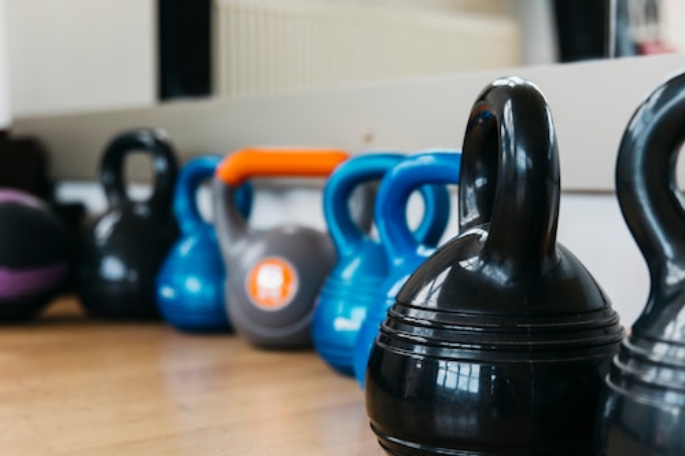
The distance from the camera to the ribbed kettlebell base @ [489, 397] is 1.05 m.
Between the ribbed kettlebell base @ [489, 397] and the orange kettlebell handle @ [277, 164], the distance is 0.65 m.
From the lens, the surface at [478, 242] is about 1.08 m away.
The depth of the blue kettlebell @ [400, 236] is 1.37 m.
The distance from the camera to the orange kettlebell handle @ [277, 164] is 1.63 m.
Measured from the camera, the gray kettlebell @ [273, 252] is 1.61 m away.
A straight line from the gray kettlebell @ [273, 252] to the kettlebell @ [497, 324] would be 0.60 m long.
